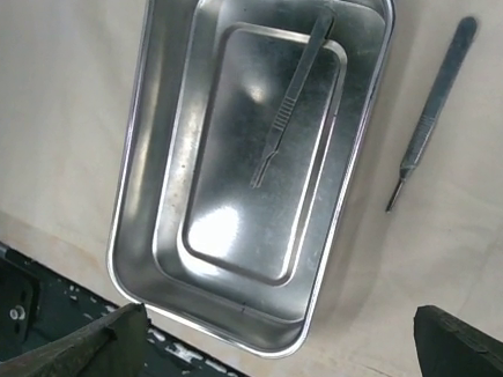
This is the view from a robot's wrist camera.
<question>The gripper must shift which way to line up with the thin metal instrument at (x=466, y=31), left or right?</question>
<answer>right</answer>
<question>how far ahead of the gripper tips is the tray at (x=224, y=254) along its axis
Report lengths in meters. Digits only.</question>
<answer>0.138</answer>
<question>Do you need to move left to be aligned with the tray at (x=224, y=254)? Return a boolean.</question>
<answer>True</answer>
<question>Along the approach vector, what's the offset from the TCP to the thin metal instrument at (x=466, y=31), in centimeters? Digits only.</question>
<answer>18.7</answer>
